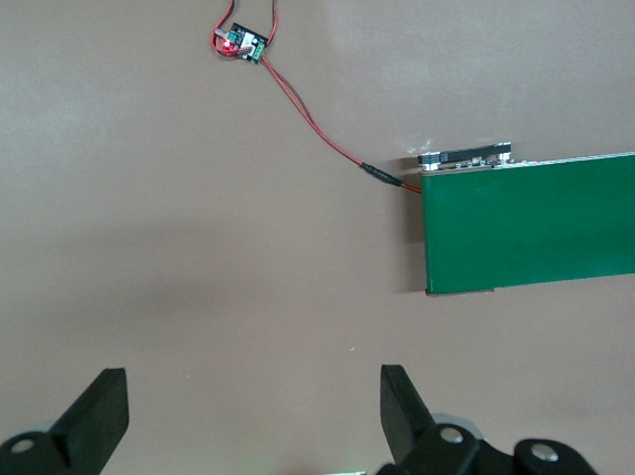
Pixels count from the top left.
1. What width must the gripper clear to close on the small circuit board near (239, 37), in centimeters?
3.3 centimeters
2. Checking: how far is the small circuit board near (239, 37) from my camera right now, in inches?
21.3 inches
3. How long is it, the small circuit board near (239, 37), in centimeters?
5.2 centimeters
